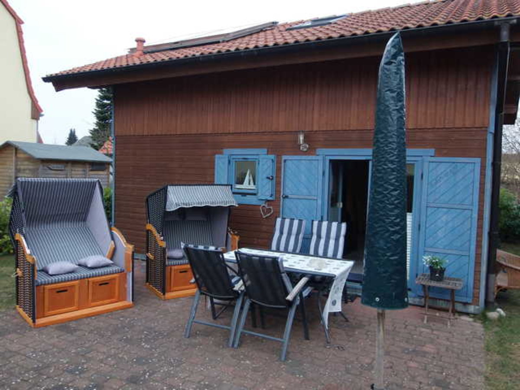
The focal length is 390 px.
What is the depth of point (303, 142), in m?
6.081
